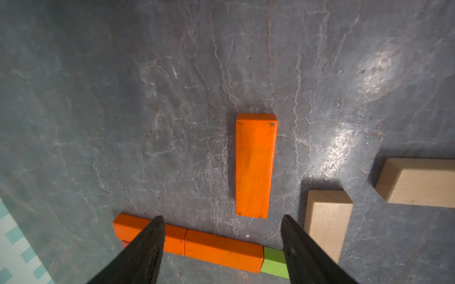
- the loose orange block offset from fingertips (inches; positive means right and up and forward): 0.9, 0.5, 1.7
